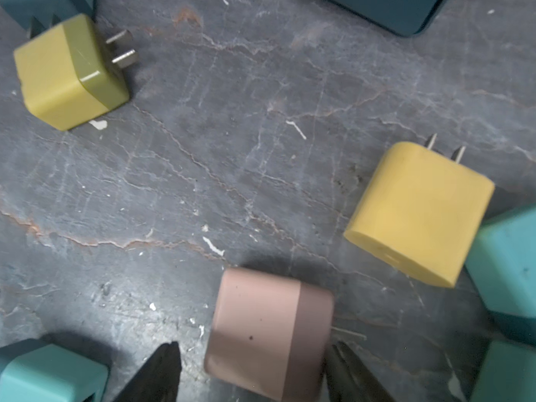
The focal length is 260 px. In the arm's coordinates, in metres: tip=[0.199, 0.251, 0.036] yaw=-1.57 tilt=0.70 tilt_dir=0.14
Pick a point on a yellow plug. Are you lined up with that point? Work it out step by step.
Yellow plug: at (415, 221)
Going straight down, the gripper lands at: (254, 353)
Error right in the image ≈ 0.063 m
Error up in the image ≈ 0.047 m
Image right, in the arm's axes = (cos(yaw), sin(yaw)) = (cos(-1.57), sin(-1.57)) = (0.001, -1.000)
Image up, in the arm's axes = (-sin(yaw), cos(yaw)) = (1.000, 0.001)
Move = error right × image right + error up × image up = 0.063 × (0.001, -1.000) + 0.047 × (1.000, 0.001) = (0.047, -0.063) m
New position = tip + move = (0.199, 0.251) + (0.047, -0.063) = (0.246, 0.188) m
Length of the move = √(0.047² + (-0.063)²) = 0.079 m
Lined up (within 0.02 m)? 0.079 ≥ 0.02, so no
